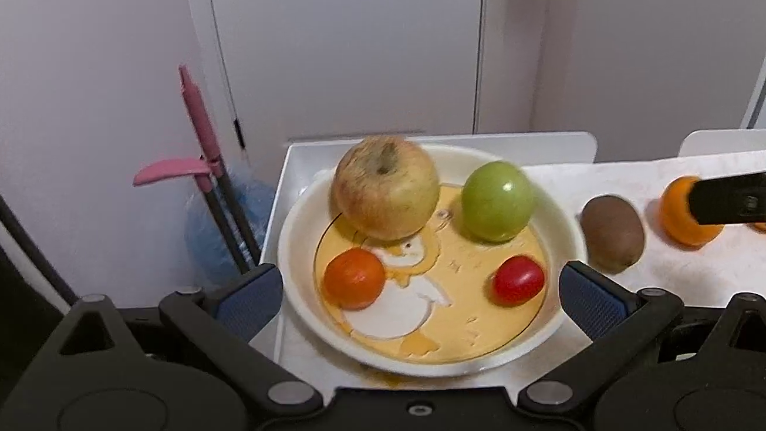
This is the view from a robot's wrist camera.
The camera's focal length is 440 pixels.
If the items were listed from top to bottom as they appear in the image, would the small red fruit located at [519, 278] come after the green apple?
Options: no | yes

yes

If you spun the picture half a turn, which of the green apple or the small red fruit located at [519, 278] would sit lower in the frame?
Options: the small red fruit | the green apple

the green apple

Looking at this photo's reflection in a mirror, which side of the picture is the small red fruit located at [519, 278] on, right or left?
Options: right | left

left

